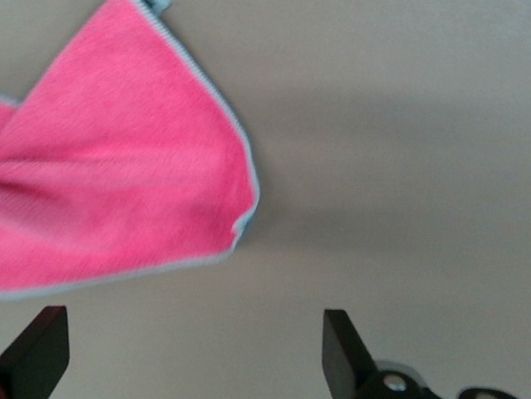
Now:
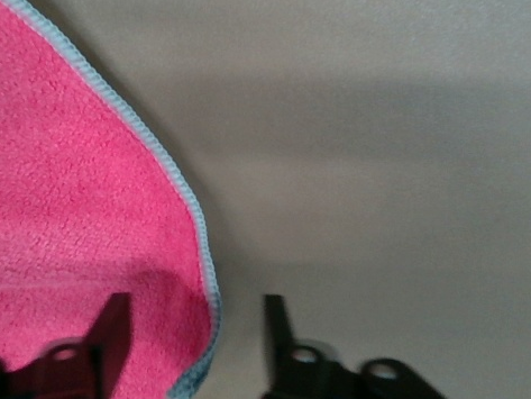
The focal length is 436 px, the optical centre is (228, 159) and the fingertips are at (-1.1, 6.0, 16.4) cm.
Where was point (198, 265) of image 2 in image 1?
[244, 172]
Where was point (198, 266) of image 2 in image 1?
[244, 172]
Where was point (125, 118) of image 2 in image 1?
[208, 92]
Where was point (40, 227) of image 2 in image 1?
[158, 151]
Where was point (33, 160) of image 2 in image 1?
[156, 113]
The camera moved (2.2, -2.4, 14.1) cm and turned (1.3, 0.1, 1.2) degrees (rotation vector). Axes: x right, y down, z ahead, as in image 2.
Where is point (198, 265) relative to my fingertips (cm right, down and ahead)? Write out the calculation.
Match in image 1: (244, 172)
Lens distortion: small
Without the rotation = (244, 172) rotated by (-1.3, -0.1, -1.2) degrees = (244, 182)
Disparity in y = 182 - 265 = -83 px
Pixels from centre = 182 - 159 = 23 px
Depth = (focal length * move down - pixels from centre * move ahead) / disparity = (436 * (-2.4) - 23 * 14.1) / (-83) = (-1046.4 - 324.3) / (-83) = -1370.7 / (-83) = 16.5 cm
Right of the camera = (x - centre x) * depth / focal length = (198 - 228) * 16.5 / 436 = -1.1 cm
Down from the camera = (y - centre y) * depth / focal length = (265 - 159) * 16.5 / 436 = 4.0 cm
Offset = (right, down, depth) - fingertips = (-1.1, 4.0, 16.5) - (-1.1, 6.0, 16.4) = (0.0, -2.0, 0.1) cm
Would the fingertips close on that exact spot? no
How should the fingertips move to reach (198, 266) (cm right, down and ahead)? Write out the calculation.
Match in image 1: (244, 172)
Lens distortion: small
Without the rotation = (244, 172) rotated by (-1.3, -0.1, -1.2) degrees = (244, 182)
Disparity in y = 182 - 266 = -84 px
Pixels from centre = 182 - 159 = 23 px
Depth = (focal length * move down - pixels from centre * move ahead) / disparity = (436 * (-2.4) - 23 * 14.1) / (-84) = (-1046.4 - 324.3) / (-84) = -1370.7 / (-84) = 16.3 cm
Right of the camera = (x - centre x) * depth / focal length = (198 - 228) * 16.3 / 436 = -1.1 cm
Down from the camera = (y - centre y) * depth / focal length = (266 - 159) * 16.3 / 436 = 4.0 cm
Offset = (right, down, depth) - fingertips = (-1.1, 4.0, 16.3) - (-1.1, 6.0, 16.4) = (0.0, -2.0, -0.1) cm
Would the fingertips close on that exact spot? no
